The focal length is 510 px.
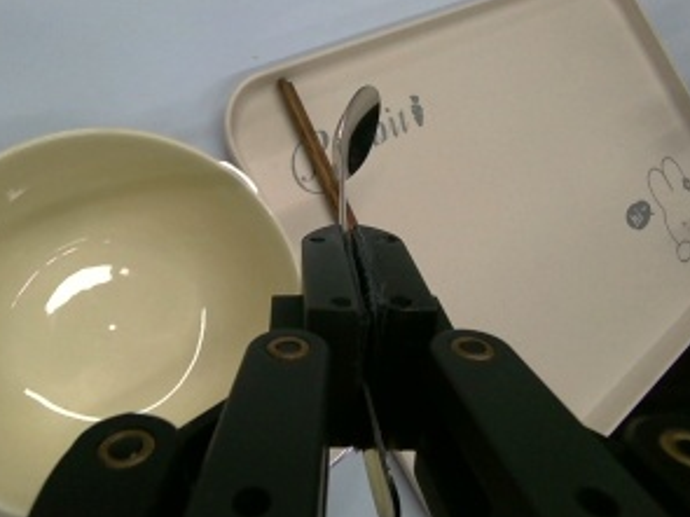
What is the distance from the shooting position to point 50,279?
18.9 centimetres

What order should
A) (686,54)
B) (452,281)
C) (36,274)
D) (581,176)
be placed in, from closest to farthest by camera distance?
(36,274) → (452,281) → (581,176) → (686,54)

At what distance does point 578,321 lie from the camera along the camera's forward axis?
0.33 meters

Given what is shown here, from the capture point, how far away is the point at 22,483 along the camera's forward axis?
0.13 metres

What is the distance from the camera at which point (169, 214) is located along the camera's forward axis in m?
0.19

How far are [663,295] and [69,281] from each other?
38.0cm

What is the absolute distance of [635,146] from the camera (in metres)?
0.40

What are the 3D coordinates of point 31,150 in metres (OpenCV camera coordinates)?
(-0.096, -0.033, 0.147)

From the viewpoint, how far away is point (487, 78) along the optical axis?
13.60 inches

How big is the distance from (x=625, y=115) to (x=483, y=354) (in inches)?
15.84

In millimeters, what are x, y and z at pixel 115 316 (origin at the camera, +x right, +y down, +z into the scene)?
(-93, 24, 197)

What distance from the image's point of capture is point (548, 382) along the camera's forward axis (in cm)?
30.9

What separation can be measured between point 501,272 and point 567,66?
18.1 cm

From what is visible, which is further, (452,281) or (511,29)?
(511,29)

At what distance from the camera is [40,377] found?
0.18 m

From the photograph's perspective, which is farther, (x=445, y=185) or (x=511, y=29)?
(x=511, y=29)

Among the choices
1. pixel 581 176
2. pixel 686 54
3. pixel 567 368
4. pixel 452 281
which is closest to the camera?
pixel 452 281

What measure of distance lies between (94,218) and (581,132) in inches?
13.14

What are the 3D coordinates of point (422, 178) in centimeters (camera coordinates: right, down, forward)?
(4.4, -4.6, 29.9)

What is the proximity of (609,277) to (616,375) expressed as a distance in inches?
2.54

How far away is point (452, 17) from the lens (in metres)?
0.33

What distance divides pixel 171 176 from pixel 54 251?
5.8cm
